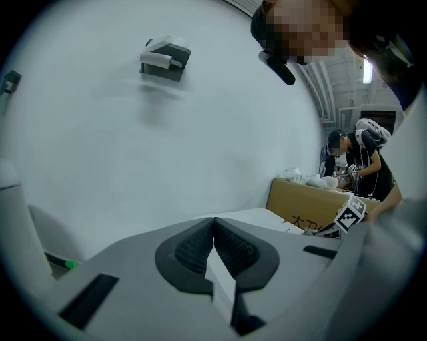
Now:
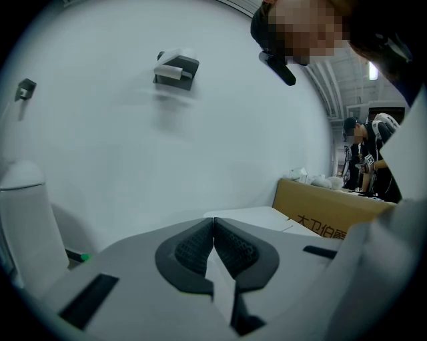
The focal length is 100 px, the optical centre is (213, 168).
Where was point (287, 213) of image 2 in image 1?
[281, 214]
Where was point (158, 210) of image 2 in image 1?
[143, 213]
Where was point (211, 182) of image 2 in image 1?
[202, 182]
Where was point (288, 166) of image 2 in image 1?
[282, 166]
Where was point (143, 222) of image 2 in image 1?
[128, 226]
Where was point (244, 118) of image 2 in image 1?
[238, 114]
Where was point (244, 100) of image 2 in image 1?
[238, 96]
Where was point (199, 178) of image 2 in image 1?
[188, 178]
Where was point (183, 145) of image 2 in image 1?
[170, 141]
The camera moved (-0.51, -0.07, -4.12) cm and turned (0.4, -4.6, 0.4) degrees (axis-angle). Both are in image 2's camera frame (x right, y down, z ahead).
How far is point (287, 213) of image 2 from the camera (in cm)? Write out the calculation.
Match in image 1: (281, 214)
Lens distortion: too large to triangulate
Depth ≈ 59.9 cm
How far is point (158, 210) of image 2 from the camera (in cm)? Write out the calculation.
Match in image 1: (143, 213)
Lens distortion: too large to triangulate
Depth ≈ 40.6 cm
